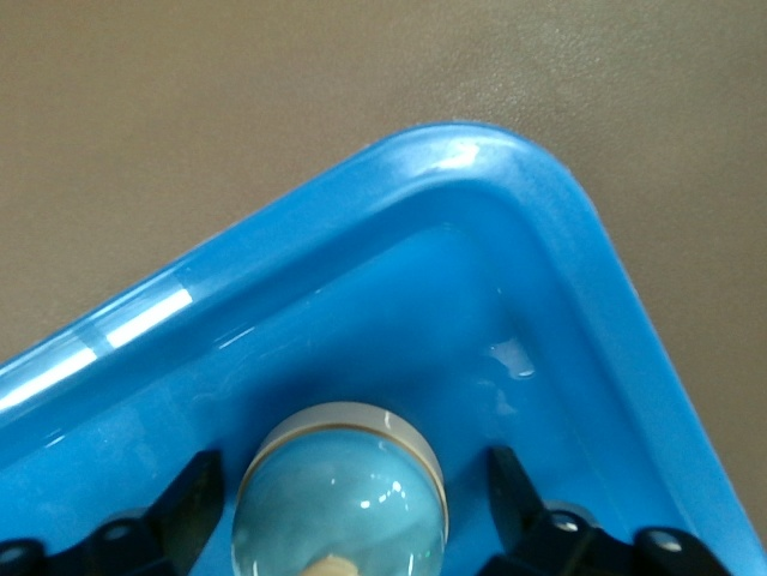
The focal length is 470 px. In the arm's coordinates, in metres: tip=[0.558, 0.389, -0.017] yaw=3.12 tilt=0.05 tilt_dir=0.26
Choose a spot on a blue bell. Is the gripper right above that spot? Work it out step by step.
Blue bell: at (342, 511)
Spot straight below the gripper: (355, 458)
Error right in the image ≈ 0.002 m
Error up in the image ≈ 0.011 m (measured parallel to the ground, though from here the point appears below the landing spot)
Image right, in the arm's axes = (cos(yaw), sin(yaw)) = (cos(3.12), sin(3.12)) = (-1.000, 0.022)
Image up, in the arm's axes = (-sin(yaw), cos(yaw)) = (-0.022, -1.000)
Move = error right * image right + error up * image up = 0.002 * (-1.000, 0.022) + 0.011 * (-0.022, -1.000) = (-0.002, -0.011) m
Target = tip + move = (0.558, 0.389) + (-0.002, -0.011) = (0.556, 0.378) m
Length of the move = sqrt((-0.002)^2 + (-0.011)^2) = 0.011 m
Lined up (within 0.02 m)? 0.011 < 0.02, so yes
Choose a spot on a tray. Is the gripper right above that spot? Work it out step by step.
Tray: at (503, 205)
Spot straight below the gripper: (355, 458)
Error right in the image ≈ 0.041 m
Error up in the image ≈ 0.085 m
Image right, in the arm's axes = (cos(yaw), sin(yaw)) = (cos(3.12), sin(3.12)) = (-1.000, 0.022)
Image up, in the arm's axes = (-sin(yaw), cos(yaw)) = (-0.022, -1.000)
Move = error right * image right + error up * image up = 0.041 * (-1.000, 0.022) + 0.085 * (-0.022, -1.000) = (-0.043, -0.084) m
Target = tip + move = (0.558, 0.389) + (-0.043, -0.084) = (0.515, 0.305) m
Length of the move = sqrt((-0.043)^2 + (-0.084)^2) = 0.094 m
Lined up (within 0.02 m)? 0.094 >= 0.02, so no
